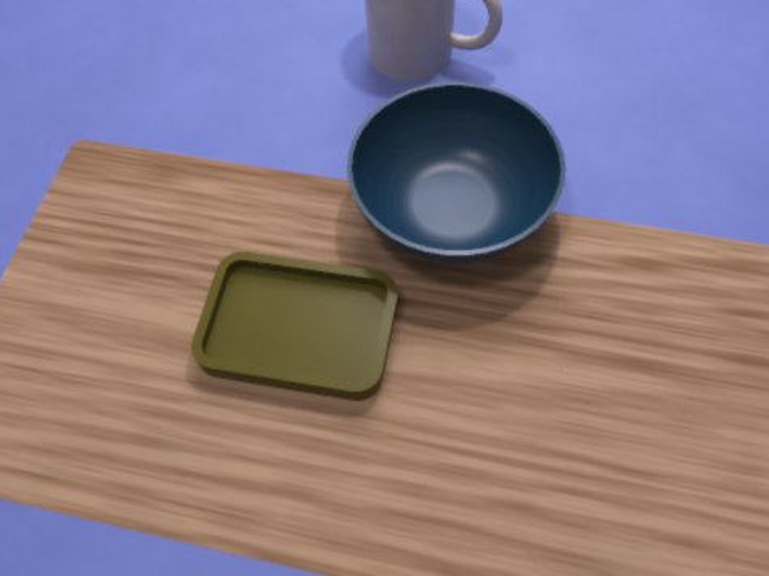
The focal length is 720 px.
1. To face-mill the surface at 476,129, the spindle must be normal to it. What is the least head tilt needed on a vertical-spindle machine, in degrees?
51 degrees
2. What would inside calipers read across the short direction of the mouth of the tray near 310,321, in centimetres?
7 centimetres
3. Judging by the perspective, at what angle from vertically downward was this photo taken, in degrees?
29 degrees
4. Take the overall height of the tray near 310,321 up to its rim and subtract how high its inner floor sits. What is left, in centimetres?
1 centimetre
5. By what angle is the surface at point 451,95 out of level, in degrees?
76 degrees
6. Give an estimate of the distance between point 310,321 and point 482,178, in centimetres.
16 centimetres
